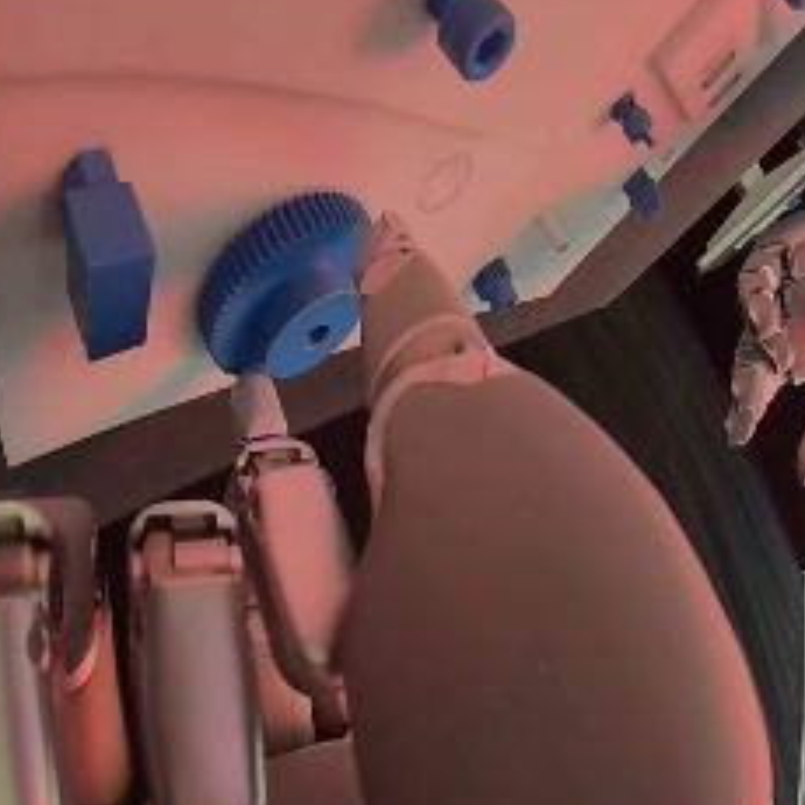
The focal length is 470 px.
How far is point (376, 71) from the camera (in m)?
0.08
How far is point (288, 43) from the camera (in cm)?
6.6
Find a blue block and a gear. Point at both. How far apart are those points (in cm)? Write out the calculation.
Blue block: at (103, 250), depth ≈ 6.4 cm
Gear: at (285, 285), depth ≈ 12.4 cm
Offset in the image plane ≈ 2.1 cm
Depth offset = 12.4 - 6.4 = 6.0 cm
Distance = √(offset in the image plane² + depth offset²) = √(2.1² + 6.0²) = 6.4 cm
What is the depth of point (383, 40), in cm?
7.6
